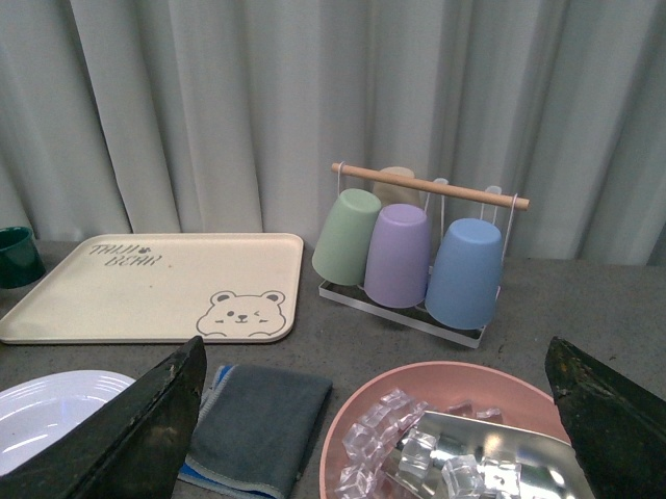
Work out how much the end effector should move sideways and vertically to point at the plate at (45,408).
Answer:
Left: 29 cm and down: 26 cm.
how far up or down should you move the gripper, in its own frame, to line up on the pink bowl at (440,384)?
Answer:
Down: 20 cm.
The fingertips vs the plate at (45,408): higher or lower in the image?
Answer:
Higher.
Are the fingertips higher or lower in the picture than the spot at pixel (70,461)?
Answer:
Higher.
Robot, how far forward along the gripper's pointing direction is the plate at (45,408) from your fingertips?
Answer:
19 cm.
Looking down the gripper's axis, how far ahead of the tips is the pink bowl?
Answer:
17 cm.
